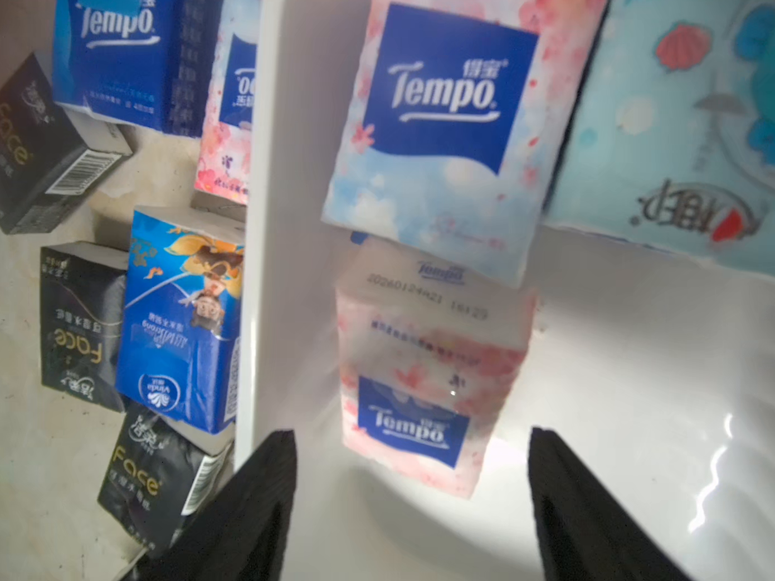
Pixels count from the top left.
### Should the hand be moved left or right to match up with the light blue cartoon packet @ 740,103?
right

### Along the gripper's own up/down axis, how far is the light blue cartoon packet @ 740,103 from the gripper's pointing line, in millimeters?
78 millimetres up

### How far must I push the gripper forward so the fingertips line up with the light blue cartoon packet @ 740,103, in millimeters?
about 11 millimetres

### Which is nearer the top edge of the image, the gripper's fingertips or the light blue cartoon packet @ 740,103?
the light blue cartoon packet @ 740,103

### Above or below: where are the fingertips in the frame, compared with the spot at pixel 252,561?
above

